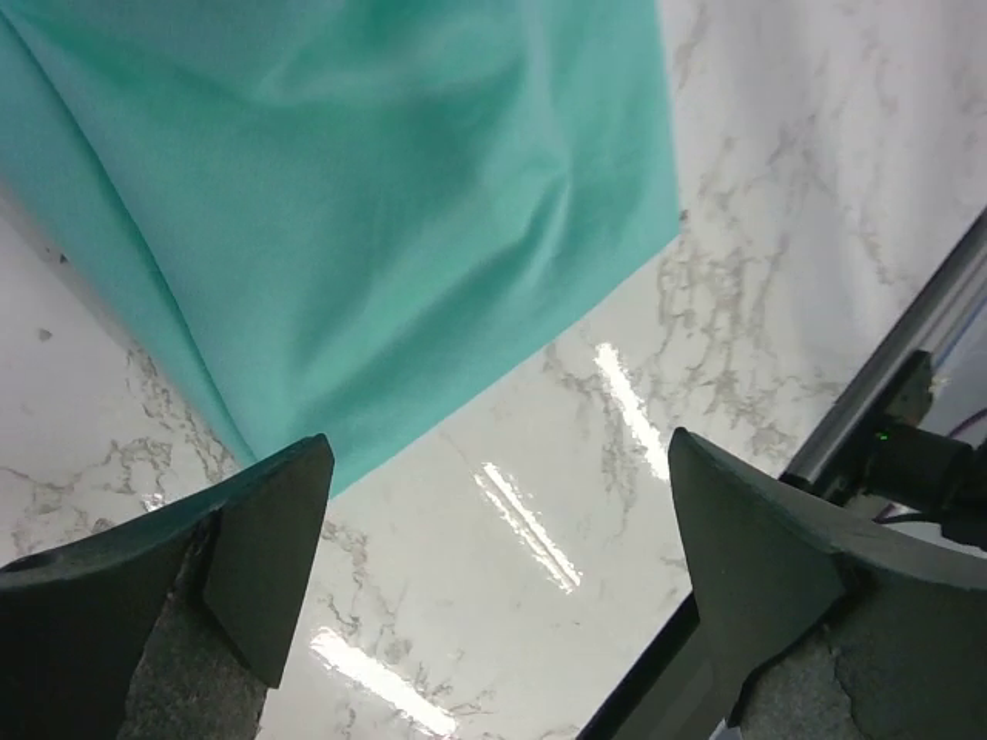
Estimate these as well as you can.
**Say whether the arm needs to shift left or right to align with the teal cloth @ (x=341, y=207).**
left

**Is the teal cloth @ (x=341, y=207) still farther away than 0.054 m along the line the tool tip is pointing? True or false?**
True.

